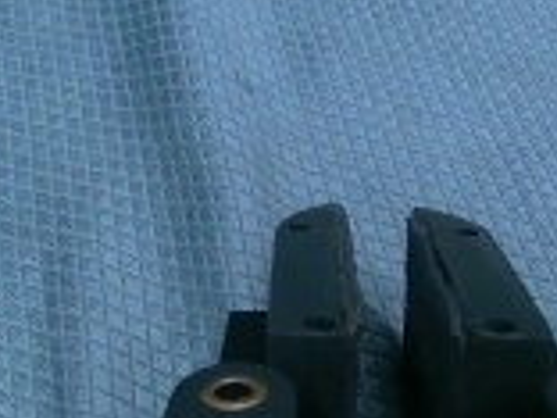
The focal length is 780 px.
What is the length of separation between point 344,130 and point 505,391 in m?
0.068

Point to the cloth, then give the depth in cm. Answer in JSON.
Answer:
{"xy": [94, 91], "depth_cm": 13.5}

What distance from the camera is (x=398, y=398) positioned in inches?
3.61

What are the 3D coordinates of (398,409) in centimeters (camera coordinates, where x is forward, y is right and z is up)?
(9.1, 1.4, -2.4)

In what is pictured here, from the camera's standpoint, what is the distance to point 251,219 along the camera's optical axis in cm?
11.7

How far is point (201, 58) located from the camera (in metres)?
0.136

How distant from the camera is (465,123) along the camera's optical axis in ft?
0.435

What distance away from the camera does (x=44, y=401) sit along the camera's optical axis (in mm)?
92

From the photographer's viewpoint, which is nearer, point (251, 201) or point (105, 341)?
point (105, 341)

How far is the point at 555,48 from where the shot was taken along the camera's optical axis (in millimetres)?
143

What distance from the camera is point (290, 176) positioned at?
0.122m

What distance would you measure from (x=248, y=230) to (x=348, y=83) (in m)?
0.037

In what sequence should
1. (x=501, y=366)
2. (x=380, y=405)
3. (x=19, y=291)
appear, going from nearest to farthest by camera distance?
(x=501, y=366) < (x=380, y=405) < (x=19, y=291)

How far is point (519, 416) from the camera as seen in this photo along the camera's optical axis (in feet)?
0.232

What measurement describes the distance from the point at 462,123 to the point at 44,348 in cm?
7.6

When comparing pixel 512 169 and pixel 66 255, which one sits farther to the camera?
pixel 512 169

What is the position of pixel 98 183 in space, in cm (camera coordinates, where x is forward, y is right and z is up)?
(11.3, -2.6, 0.3)
